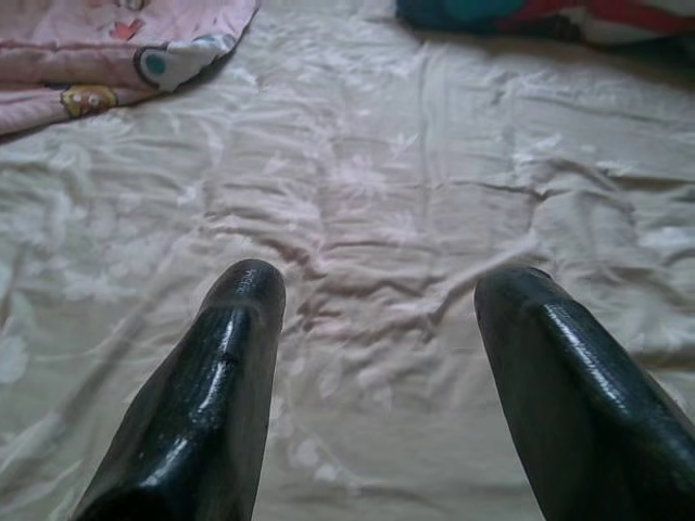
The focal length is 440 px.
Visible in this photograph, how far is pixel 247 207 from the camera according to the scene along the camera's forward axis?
0.531 m

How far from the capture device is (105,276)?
44.0cm

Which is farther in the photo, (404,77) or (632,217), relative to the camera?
(404,77)

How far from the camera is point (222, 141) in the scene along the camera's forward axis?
61.5cm

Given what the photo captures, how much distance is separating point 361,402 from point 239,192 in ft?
0.995

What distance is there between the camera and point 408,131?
0.678 metres

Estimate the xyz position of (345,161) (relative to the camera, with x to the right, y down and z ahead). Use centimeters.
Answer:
(0.0, -13.8, 61.4)

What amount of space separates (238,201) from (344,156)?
6.76 inches

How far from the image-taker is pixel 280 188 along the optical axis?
0.562 meters

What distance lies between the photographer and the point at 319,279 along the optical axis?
468 millimetres

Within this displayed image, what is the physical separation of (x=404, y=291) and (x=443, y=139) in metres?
0.313

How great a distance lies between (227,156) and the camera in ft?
1.948

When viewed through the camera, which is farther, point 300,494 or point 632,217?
point 632,217

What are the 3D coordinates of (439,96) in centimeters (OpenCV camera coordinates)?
(16.3, -28.4, 75.8)

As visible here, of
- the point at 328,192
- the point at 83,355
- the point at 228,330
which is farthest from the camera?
the point at 328,192

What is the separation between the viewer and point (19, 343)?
1.255 ft

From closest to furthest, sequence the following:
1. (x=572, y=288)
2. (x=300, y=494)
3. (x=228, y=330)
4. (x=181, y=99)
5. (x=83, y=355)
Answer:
(x=228, y=330)
(x=300, y=494)
(x=83, y=355)
(x=572, y=288)
(x=181, y=99)

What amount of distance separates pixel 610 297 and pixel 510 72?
53.5 centimetres

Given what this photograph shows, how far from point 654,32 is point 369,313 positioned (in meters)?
0.879

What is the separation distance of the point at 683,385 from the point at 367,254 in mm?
340

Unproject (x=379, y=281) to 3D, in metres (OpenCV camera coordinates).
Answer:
(0.037, 0.024, 0.474)

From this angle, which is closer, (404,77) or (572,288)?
(572,288)

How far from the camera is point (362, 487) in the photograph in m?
0.335
